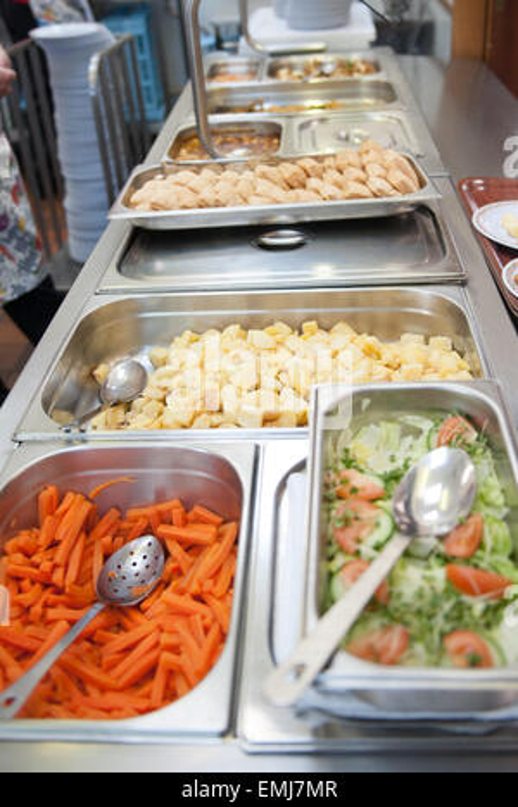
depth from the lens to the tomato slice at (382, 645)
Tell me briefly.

The tomato slice at (382, 645) sits about 771 mm away.

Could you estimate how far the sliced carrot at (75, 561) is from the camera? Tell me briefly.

I'd say 995 mm.

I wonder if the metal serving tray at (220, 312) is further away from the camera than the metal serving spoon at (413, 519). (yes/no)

Yes

